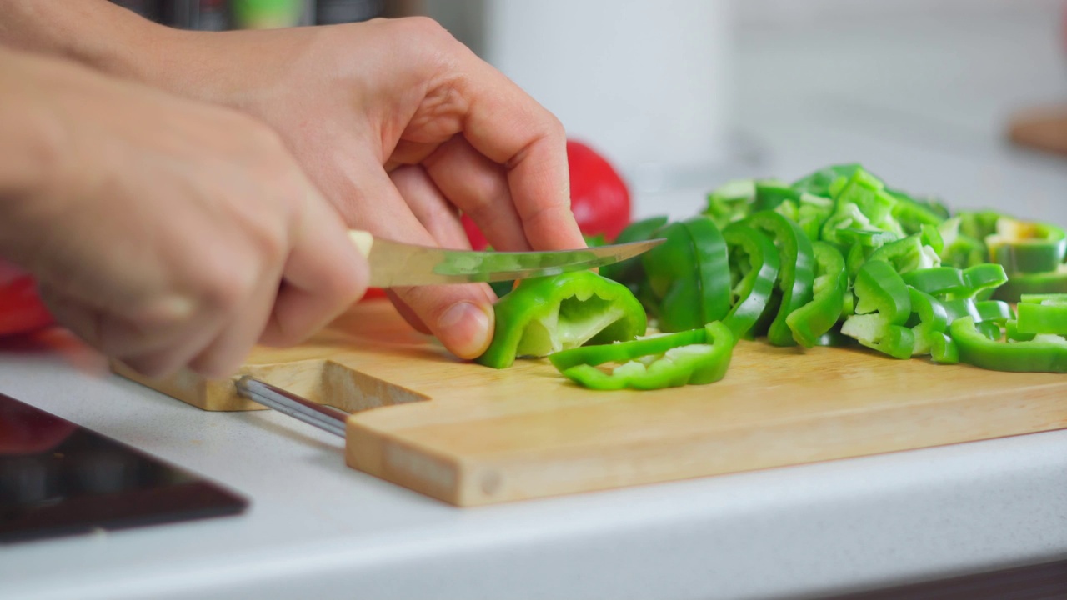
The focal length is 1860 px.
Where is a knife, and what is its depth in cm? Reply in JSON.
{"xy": [478, 262], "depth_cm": 64.3}
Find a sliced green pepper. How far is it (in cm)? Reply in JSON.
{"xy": [653, 360], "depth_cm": 66.6}
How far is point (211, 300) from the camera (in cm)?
50.9
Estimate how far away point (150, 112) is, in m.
0.50
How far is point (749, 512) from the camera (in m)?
0.56
